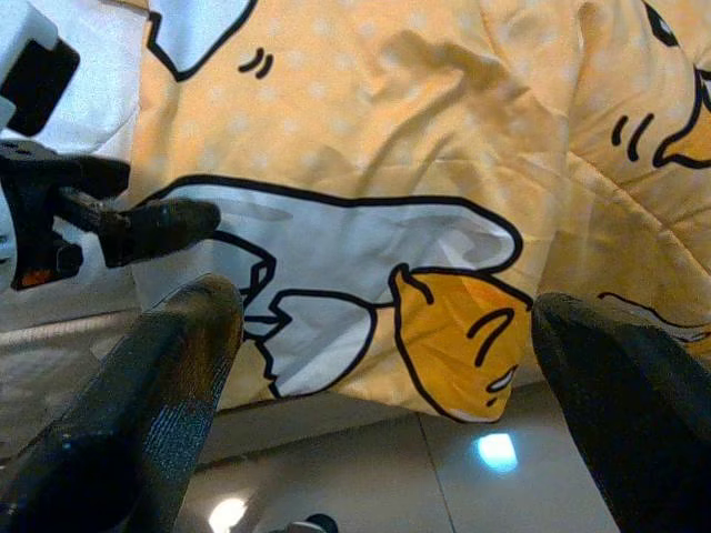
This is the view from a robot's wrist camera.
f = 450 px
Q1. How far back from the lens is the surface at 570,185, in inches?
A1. Approximately 11.9 in.

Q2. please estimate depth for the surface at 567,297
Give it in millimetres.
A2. About 98 mm.

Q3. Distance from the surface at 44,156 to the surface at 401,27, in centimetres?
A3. I'd say 20.7 cm.

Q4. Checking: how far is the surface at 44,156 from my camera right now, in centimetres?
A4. 18.7 cm, roughly.

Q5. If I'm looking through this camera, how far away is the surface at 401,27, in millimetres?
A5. About 273 mm.

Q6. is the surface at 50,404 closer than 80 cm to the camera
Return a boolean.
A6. true

